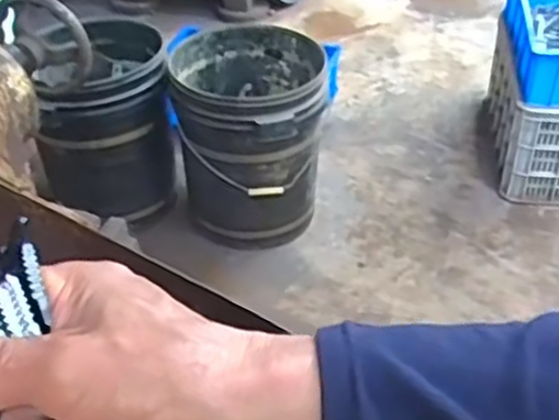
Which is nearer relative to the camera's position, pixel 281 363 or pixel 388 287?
pixel 281 363

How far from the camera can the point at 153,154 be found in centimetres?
181.2

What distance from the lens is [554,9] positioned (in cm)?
213.3

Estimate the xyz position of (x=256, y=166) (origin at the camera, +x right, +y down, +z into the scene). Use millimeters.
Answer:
(-52, -98, 1705)

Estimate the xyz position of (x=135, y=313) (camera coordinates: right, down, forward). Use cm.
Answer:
(-5.0, 3.6, 25.9)

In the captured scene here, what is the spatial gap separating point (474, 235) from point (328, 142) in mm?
562

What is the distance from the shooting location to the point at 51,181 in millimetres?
1814

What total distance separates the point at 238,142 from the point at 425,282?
54.3 centimetres

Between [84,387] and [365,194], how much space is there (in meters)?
1.880

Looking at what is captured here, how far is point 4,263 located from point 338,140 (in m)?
2.015

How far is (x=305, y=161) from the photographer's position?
5.673 ft

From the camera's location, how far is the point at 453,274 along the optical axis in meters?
1.776

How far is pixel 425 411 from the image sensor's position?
247 millimetres

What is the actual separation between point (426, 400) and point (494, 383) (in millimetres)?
25

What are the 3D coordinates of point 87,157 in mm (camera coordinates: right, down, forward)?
(-461, -125, 1798)

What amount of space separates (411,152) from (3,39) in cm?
157.8

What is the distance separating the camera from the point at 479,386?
0.253 m

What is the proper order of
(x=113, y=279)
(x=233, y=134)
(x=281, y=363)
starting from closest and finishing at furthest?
(x=281, y=363)
(x=113, y=279)
(x=233, y=134)

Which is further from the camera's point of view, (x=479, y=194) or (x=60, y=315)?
(x=479, y=194)

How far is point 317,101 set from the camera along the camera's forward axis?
1676 millimetres

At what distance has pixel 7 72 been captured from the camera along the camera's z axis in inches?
26.86

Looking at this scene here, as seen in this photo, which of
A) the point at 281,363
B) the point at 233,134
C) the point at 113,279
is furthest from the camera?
the point at 233,134

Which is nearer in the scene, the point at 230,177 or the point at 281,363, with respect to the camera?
the point at 281,363
